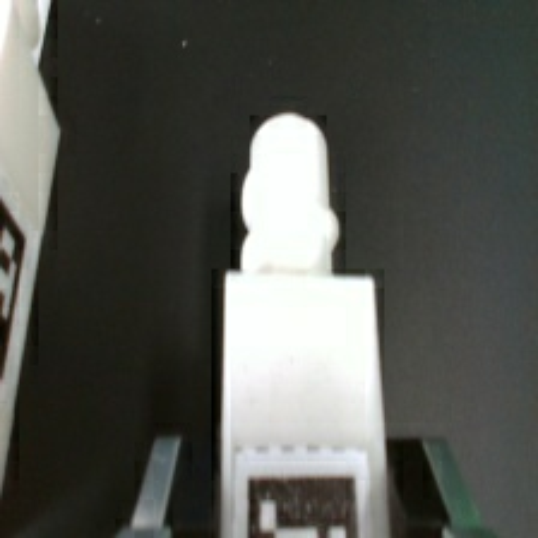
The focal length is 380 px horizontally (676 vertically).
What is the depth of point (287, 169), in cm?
7.6
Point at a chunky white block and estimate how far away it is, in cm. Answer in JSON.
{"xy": [301, 356], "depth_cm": 6.4}
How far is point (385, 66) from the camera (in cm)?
13.0
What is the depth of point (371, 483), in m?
0.062
